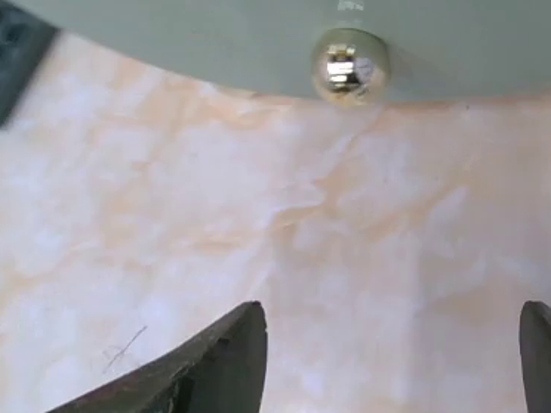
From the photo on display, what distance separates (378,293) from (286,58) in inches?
3.46

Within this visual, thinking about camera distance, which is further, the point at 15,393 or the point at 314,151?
the point at 15,393

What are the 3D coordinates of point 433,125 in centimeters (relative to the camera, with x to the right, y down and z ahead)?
(5.9, -3.0, 23.4)

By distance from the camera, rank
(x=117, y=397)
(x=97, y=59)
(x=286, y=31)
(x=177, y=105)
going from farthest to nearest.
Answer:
1. (x=97, y=59)
2. (x=177, y=105)
3. (x=286, y=31)
4. (x=117, y=397)

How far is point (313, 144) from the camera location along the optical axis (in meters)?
0.259

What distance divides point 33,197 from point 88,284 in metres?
0.059

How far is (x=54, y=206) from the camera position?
324mm

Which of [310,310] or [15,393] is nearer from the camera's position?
[310,310]

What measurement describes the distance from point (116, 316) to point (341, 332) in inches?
4.15

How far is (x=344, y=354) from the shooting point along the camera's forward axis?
0.753ft

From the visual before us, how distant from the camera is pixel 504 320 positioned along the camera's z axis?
202 millimetres

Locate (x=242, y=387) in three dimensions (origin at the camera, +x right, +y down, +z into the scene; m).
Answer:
(-0.006, 0.035, 0.126)

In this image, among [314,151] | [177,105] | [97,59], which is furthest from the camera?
[97,59]

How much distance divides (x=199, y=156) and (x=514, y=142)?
0.135 metres

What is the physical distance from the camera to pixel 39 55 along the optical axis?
1.156 ft

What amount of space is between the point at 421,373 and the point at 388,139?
8.8 cm

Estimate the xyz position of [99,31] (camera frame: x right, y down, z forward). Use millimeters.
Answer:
(-51, -53, 211)

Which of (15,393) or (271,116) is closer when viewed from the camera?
(271,116)

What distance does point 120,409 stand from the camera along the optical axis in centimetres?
9.0

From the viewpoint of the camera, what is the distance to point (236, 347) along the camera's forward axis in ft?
0.398

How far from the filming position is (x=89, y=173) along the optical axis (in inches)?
12.50

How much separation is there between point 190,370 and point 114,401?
0.51 inches

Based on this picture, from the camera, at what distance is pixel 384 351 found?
8.73 inches
